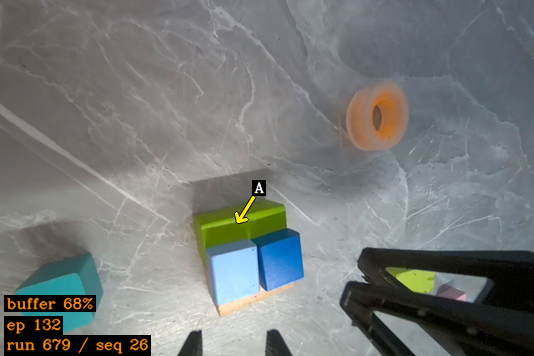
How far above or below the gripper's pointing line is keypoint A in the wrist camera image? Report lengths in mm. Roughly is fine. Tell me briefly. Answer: Looks like 11 mm up.
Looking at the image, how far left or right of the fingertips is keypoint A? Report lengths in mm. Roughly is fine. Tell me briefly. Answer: Probably 4 mm to the right.
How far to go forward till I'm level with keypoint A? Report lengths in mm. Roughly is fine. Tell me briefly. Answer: 74 mm forward.
